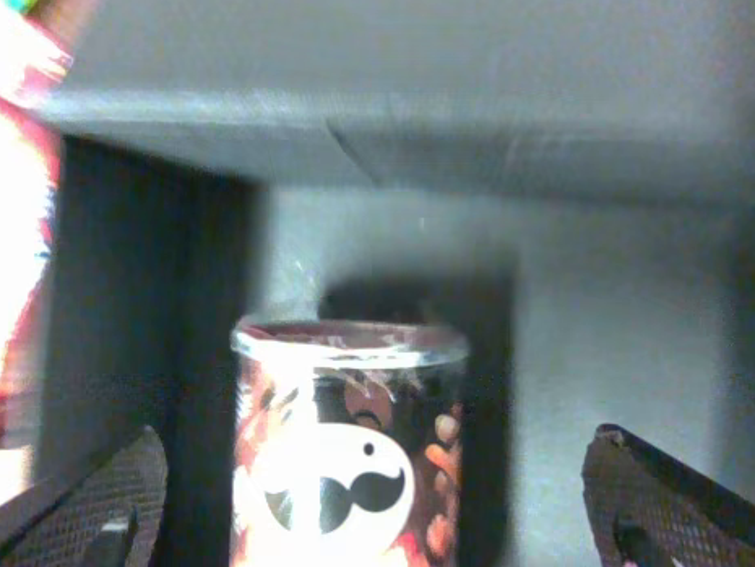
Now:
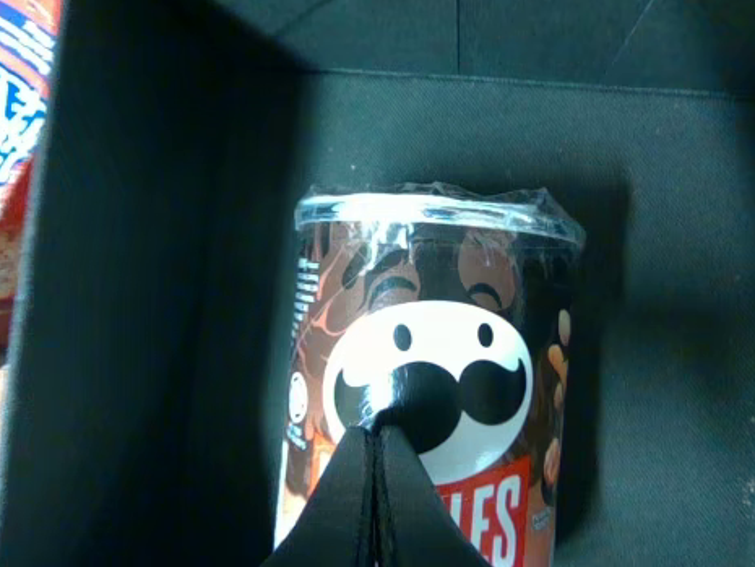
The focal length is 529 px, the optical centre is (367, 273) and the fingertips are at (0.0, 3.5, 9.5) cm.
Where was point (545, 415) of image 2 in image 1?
[426, 500]
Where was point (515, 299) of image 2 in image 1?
[392, 419]
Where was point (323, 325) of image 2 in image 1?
[250, 438]
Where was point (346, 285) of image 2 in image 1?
[264, 409]
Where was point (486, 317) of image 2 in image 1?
[369, 436]
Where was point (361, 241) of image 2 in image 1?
[270, 379]
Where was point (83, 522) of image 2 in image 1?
out of view
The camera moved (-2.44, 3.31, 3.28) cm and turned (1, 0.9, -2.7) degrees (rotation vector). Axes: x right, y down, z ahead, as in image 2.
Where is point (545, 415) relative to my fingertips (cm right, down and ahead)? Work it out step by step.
Same point in image 1: (426, 500)
Lens distortion: small
With the camera's turn undone = (426, 500) rotated by (-1, -0.9, 2.7) degrees = (407, 513)
Disparity in x = 407 - 545 = -138 px
Pixels from centre = 407 - 367 = 40 px
Depth = (focal length × move right - pixels from centre × move ahead) / disparity = (529 × (-2.44) - 40 × 3.28) / (-138) = (-1290.76 - 131.2) / (-138) = -1421.96 / (-138) = 10.3 cm
Right of the camera = (x - centre x) × depth / focal length = (545 - 367) × 10.3 / 529 = 3.5 cm
Down from the camera = (y - centre y) × depth / focal length = (415 - 273) × 10.3 / 529 = 2.8 cm
From the fingertips = (right, down, depth) - fingertips = (3.5, 2.8, 10.3) - (0.0, 3.5, 9.5) = (3.5, -0.7, 0.8) cm
Between the fingers? maybe
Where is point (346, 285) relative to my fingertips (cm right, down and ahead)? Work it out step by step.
Same point in image 1: (264, 409)
Lens distortion: small
With the camera's turn undone = (264, 409) rotated by (-1, -0.9, 2.7) degrees = (248, 414)
Disparity in y = 414 - 285 = 129 px
Pixels from centre = 414 - 273 = 141 px
Depth = (focal length × move down - pixels from centre × move ahead) / disparity = (529 × 3.31 - 141 × 3.28) / 129 = (1750.99 - 462.48) / 129 = 1288.51 / 129 = 10.0 cm
Right of the camera = (x - centre x) × depth / focal length = (346 - 367) × 10.0 / 529 = -0.4 cm
Down from the camera = (y - centre y) × depth / focal length = (285 - 273) × 10.0 / 529 = 0.2 cm
From the fingertips = (right, down, depth) - fingertips = (-0.4, 0.2, 10.0) - (0.0, 3.5, 9.5) = (-0.4, -3.3, 0.5) cm
Between the fingers? no
